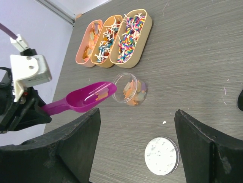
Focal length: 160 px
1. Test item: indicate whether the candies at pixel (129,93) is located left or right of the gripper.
It's left for the candies at pixel (129,93).
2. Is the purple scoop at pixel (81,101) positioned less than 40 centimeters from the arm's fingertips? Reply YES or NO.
YES.
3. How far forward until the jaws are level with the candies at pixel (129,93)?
Something like 8.4 inches.
